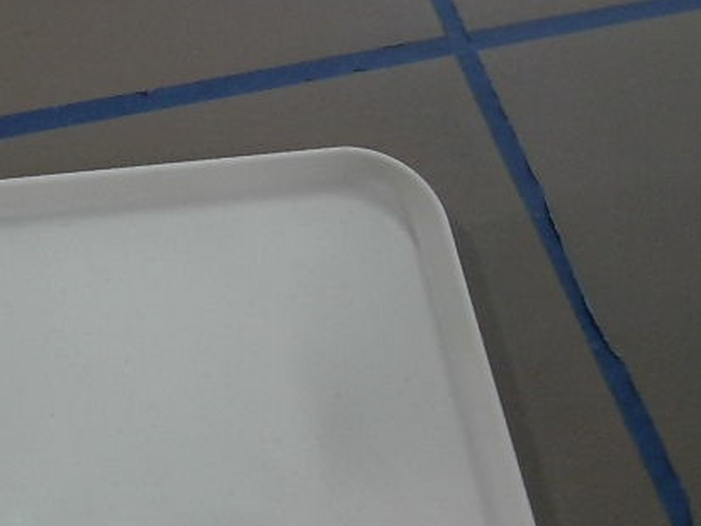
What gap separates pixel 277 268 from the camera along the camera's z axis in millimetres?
279

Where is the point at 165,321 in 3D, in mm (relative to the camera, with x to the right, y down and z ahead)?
(-63, 20, 266)

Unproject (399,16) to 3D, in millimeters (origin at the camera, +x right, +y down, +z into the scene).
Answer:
(21, -105, 335)

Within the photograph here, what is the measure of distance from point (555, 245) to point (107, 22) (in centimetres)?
19.7

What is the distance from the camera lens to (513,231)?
0.302 metres

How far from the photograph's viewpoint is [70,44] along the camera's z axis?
0.997 feet

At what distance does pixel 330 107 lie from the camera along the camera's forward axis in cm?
31.1

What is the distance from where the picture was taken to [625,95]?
1.104ft

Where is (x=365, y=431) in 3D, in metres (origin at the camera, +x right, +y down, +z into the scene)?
(0.005, 0.055, 0.262)

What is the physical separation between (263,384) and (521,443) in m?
0.089

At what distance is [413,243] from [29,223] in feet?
0.450

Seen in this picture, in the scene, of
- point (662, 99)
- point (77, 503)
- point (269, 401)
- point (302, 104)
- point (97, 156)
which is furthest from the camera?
point (662, 99)

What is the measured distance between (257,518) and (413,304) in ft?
0.295

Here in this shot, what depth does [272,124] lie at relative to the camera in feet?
0.998

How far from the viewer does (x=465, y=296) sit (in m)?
0.279

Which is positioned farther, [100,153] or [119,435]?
[100,153]

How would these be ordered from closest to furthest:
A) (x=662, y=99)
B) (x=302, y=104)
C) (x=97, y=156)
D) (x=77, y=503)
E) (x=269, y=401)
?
1. (x=77, y=503)
2. (x=269, y=401)
3. (x=97, y=156)
4. (x=302, y=104)
5. (x=662, y=99)

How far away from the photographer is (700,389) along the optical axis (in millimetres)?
289

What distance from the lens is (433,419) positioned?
10.50 inches

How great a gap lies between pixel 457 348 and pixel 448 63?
0.124 meters

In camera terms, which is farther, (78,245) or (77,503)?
(78,245)

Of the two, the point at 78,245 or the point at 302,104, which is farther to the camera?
the point at 302,104

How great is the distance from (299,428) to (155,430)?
46mm
